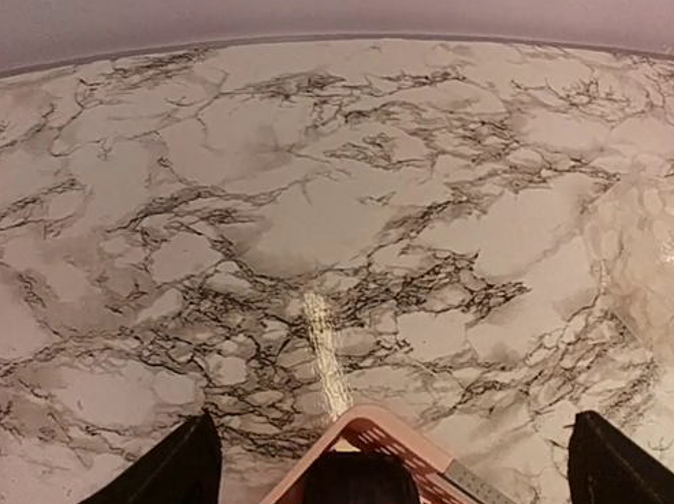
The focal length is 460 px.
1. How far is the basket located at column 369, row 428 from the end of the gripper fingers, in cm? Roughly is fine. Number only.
16
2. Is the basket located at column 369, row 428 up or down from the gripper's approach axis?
down
